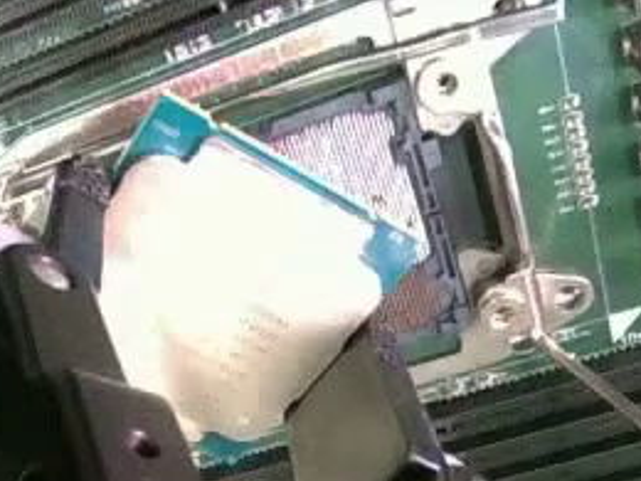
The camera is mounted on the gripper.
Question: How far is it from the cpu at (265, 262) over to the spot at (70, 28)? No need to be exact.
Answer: approximately 2 inches

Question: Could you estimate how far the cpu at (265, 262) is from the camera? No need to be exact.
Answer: approximately 6 inches

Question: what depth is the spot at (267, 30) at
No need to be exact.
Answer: approximately 6 inches

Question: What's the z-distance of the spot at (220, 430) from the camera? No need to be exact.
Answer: approximately 6 inches

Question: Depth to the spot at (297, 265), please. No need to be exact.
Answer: approximately 6 inches

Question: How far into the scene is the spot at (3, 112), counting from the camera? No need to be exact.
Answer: approximately 6 inches

